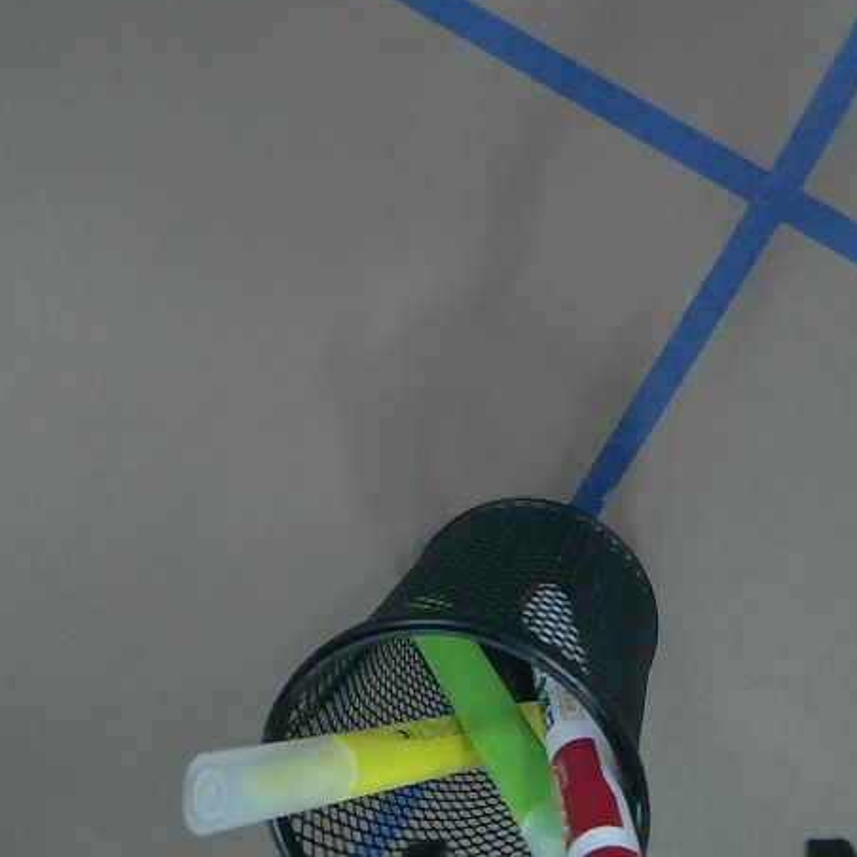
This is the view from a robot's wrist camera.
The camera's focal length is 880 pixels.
In camera coordinates, the yellow highlighter near <260, 782> has a depth of 18 centimetres.
